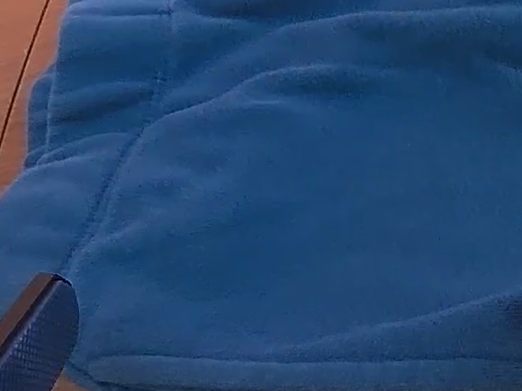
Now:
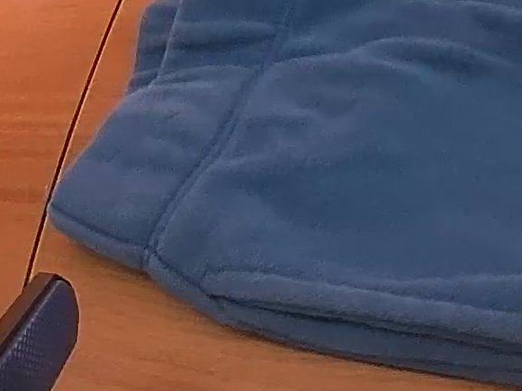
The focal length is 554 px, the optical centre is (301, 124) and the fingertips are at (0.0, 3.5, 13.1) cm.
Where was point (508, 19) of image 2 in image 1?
[391, 25]
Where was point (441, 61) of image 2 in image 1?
[323, 87]
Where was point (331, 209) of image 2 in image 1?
[211, 278]
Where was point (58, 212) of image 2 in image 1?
out of view
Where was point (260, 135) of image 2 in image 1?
[133, 204]
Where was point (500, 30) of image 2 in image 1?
[386, 39]
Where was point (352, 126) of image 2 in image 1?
[228, 178]
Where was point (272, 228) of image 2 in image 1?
[153, 304]
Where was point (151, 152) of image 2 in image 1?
[30, 238]
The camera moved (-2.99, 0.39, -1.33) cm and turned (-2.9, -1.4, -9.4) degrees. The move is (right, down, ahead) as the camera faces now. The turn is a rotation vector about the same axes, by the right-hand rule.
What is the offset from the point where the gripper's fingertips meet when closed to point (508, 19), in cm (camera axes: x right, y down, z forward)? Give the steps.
Match in image 1: (391, 25)
Lens distortion: too large to triangulate
Depth by eye ≈ 16.5 cm
Right of the camera ≈ 6.6 cm
Down from the camera ≈ -3.3 cm
Offset = (right, down, depth) − fingertips = (6.6, -3.3, 16.5) − (0.0, 3.5, 13.1) = (6.6, -6.8, 3.4) cm
Would closing now pinch that exact spot? no
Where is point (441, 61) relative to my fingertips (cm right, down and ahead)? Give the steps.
Match in image 1: (323, 87)
Lens distortion: small
Corrected for the turn = (323, 87) rotated by (2.9, 1.4, 9.4) degrees = (345, 64)
Disparity in x = 345 − 441 = -96 px
Pixels from centre = 345 − 301 = 44 px
Depth = (focal length × move right − pixels from centre × move ahead) / disparity = (554 × (-2.99) − 44 × (-1.33)) / (-96) = (-1656.46 − (-58.52)) / (-96) = -1597.94 / (-96) = 16.6 cm
Right of the camera = (x − centre x) × depth / focal length = (441 − 301) × 16.6 / 554 = 4.2 cm
Down from the camera = (y − centre y) × depth / focal length = (61 − 124) × 16.6 / 554 = -1.9 cm
Offset = (right, down, depth) − fingertips = (4.2, -1.9, 16.6) − (0.0, 3.5, 13.1) = (4.2, -5.4, 3.5) cm
Would closing now pinch that exact spot? no
